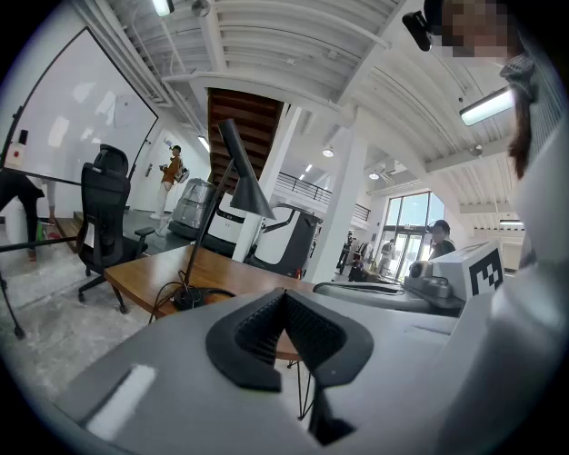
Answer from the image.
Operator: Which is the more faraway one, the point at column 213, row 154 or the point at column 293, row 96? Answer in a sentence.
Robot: Of the point at column 213, row 154 and the point at column 293, row 96, the one sitting further away is the point at column 213, row 154.
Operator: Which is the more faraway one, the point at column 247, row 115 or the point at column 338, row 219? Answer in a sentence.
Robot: Of the point at column 247, row 115 and the point at column 338, row 219, the one sitting further away is the point at column 247, row 115.
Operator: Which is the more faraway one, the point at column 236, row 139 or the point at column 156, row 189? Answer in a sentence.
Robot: Of the point at column 236, row 139 and the point at column 156, row 189, the one sitting further away is the point at column 156, row 189.
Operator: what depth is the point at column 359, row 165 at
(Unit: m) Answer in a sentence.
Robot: The point at column 359, row 165 is at a depth of 1.40 metres.
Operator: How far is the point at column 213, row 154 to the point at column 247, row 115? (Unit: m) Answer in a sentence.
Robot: The actual distance between the point at column 213, row 154 and the point at column 247, row 115 is close to 1.25 metres.
